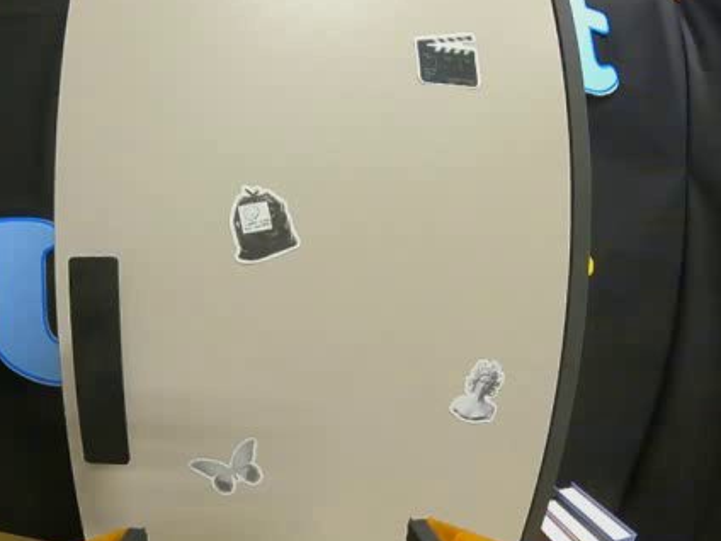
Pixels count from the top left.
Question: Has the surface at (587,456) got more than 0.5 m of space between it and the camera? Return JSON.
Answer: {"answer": true}

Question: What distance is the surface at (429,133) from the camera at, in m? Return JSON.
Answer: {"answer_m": 0.329}

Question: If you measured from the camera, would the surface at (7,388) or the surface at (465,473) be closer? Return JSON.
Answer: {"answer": "surface at (465,473)"}

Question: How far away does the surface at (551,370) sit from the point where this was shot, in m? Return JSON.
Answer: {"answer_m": 0.357}

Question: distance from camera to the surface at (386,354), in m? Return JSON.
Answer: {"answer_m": 0.331}

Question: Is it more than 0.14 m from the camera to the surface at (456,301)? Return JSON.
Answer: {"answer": true}

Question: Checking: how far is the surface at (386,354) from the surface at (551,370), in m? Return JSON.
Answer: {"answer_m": 0.119}

